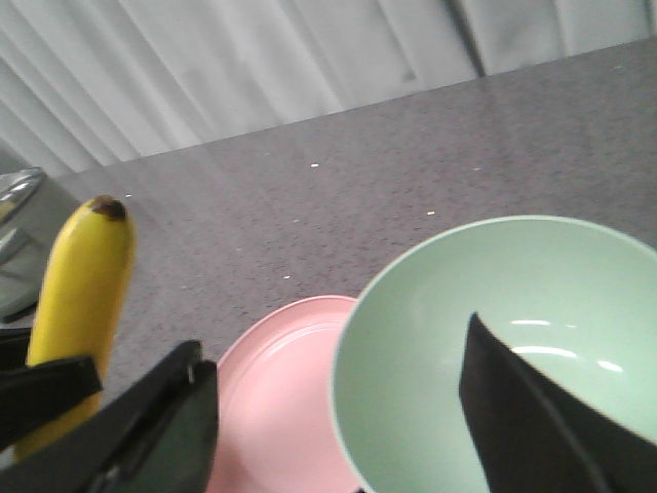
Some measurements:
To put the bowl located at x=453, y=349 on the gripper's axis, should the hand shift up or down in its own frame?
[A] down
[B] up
[A] down
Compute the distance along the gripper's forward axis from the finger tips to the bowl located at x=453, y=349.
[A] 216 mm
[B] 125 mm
[A] 216 mm
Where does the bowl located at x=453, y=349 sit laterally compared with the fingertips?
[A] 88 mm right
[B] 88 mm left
[A] 88 mm right
